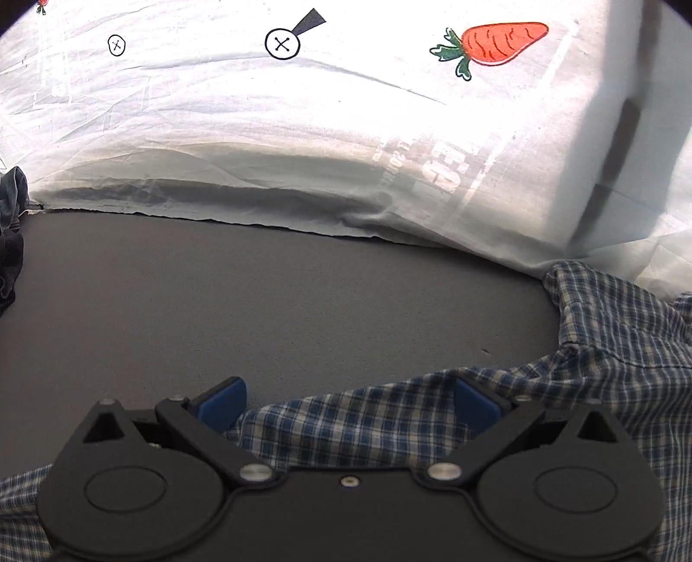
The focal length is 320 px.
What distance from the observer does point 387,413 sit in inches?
5.04

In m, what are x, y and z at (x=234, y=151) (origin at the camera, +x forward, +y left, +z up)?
(0.254, 0.107, 0.135)

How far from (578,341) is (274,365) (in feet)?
0.533

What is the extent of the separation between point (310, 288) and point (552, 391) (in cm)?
14.9

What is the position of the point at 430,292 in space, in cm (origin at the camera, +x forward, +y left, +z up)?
(20.1, -4.9, 0.5)

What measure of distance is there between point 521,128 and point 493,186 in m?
0.051

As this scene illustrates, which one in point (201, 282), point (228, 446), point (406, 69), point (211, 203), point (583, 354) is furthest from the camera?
point (211, 203)

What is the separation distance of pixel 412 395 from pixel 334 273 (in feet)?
0.350

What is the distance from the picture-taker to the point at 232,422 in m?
0.116

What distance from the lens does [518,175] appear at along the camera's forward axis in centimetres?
19.3

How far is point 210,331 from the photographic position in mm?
179

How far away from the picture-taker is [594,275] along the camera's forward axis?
0.171 m

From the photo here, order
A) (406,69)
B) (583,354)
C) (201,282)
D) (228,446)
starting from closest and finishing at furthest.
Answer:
(228,446) → (583,354) → (406,69) → (201,282)

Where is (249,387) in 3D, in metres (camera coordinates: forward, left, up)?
(0.157, 0.053, -0.045)

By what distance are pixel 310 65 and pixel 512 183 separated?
0.545 ft

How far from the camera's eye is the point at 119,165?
11.13 inches

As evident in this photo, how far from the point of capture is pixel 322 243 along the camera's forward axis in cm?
23.1

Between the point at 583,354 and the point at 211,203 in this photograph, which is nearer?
the point at 583,354

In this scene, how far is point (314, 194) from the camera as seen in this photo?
24.1cm

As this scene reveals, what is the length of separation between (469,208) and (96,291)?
303 millimetres

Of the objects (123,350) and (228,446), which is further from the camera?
(123,350)

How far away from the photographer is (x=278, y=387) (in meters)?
0.157

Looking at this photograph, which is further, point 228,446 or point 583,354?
point 583,354
